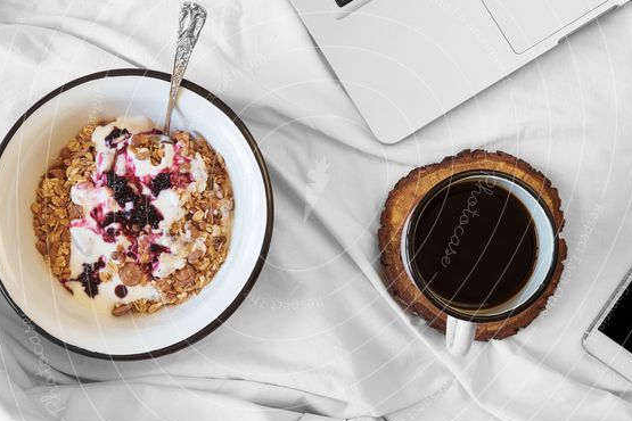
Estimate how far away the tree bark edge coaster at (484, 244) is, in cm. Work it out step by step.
Edge pixels: (476, 148), (476, 341)
Physical span across the line of sight ≈ 13.4 cm
Span in pixels = 341 - 148 = 193 px
Focal length ≈ 720 px
Depth = focal length * physical span / span in pixels = 720 * 13.4 / 193 = 50.0 cm
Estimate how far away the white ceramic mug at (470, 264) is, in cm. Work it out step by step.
Edge pixels: (421, 293), (544, 205)
Physical span across the line of sight ≈ 9.7 cm
Span in pixels = sqrt((544 - 421)^2 + (293 - 205)^2) = 151 px
Depth = focal length * physical span / span in pixels = 720 * 9.7 / 151 = 46.3 cm
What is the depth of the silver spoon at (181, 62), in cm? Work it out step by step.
Edge pixels: (196, 2), (167, 139)
Physical span across the line of sight ≈ 9.2 cm
Span in pixels = sqrt((196 - 167)^2 + (139 - 2)^2) = 140 px
Depth = focal length * physical span / span in pixels = 720 * 9.2 / 140 = 47.3 cm
